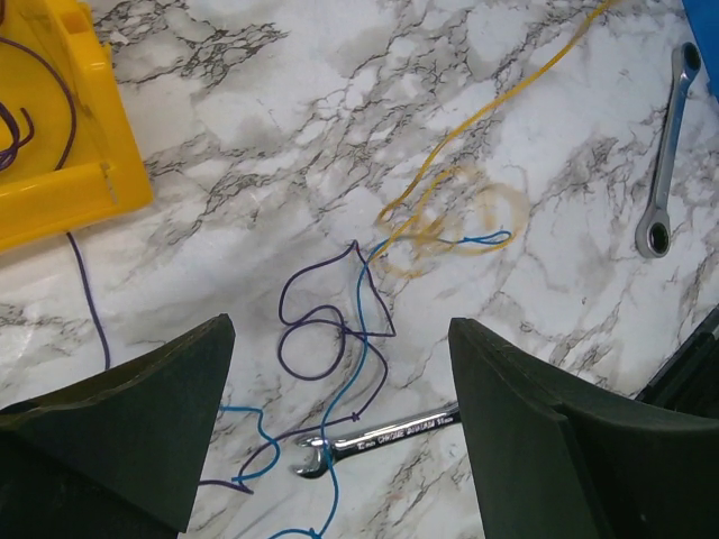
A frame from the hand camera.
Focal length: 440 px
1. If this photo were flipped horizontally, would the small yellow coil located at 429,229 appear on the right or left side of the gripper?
Left.
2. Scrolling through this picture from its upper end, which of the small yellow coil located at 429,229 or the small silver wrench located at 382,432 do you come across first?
The small yellow coil.
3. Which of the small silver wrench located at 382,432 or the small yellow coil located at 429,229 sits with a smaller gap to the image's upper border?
The small yellow coil.
